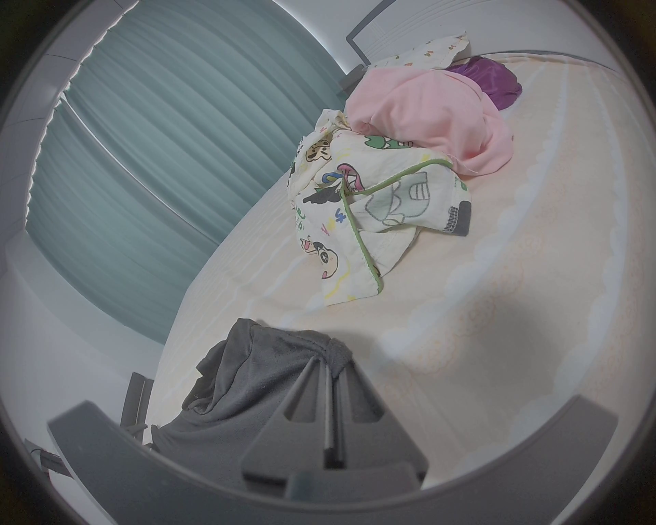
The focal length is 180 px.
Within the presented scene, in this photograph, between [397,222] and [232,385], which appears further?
[232,385]

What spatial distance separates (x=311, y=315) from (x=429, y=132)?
0.592 ft

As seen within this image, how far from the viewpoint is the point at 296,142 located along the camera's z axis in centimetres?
117.8

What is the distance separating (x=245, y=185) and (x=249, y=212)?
0.440m

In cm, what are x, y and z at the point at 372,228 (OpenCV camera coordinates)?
(3.4, -2.6, 12.9)

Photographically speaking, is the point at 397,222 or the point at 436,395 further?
the point at 397,222

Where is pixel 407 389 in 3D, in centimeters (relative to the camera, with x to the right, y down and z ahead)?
(4.1, 6.5, 7.4)

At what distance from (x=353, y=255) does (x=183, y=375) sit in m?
0.436

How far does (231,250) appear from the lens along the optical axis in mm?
581

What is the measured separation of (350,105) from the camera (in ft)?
0.448

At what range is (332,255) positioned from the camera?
15.5cm

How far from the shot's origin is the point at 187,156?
940 mm

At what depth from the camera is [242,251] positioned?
463 millimetres

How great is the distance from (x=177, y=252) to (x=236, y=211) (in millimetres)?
645

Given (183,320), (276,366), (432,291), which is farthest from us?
(183,320)

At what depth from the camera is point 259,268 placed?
0.294m

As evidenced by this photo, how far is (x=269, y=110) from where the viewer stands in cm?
99.4

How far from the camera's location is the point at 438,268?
0.103 metres

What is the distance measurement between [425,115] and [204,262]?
1.721 meters

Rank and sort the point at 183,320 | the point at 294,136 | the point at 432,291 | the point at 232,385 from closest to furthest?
the point at 432,291 < the point at 232,385 < the point at 183,320 < the point at 294,136

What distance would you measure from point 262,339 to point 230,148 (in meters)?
1.409

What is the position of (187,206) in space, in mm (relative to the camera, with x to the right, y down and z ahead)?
(-1075, -433, 1106)
